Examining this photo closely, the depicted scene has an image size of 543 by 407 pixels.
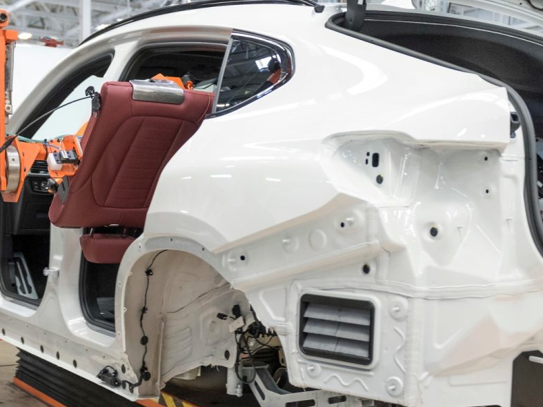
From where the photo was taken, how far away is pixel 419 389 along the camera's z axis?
1.83 metres

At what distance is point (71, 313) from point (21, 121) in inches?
46.7

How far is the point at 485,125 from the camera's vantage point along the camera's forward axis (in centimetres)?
181

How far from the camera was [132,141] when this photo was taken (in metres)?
2.71

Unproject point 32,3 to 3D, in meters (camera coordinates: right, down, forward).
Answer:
(-4.35, -3.64, 15.14)

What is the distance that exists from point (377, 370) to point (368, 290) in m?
0.18

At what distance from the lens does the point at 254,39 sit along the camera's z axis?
2.43 m

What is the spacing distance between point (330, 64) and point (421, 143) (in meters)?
0.45

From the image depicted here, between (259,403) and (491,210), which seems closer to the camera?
(491,210)

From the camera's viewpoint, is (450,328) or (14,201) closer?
(450,328)

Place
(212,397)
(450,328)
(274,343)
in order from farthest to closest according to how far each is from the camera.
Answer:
(212,397), (274,343), (450,328)

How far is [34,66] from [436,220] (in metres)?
5.07

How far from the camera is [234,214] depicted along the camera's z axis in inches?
81.4

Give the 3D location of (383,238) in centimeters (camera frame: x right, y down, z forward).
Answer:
(23, 7, 179)

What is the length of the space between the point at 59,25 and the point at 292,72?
19.1 meters

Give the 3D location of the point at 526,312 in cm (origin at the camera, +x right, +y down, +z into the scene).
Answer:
(55, 24, 187)

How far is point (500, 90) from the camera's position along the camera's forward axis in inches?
73.9

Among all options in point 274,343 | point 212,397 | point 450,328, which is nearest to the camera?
point 450,328

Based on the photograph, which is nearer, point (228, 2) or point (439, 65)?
point (439, 65)

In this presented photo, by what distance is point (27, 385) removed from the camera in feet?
13.5

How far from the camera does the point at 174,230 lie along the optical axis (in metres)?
2.29

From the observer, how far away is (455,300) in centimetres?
180

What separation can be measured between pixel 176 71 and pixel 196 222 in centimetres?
154
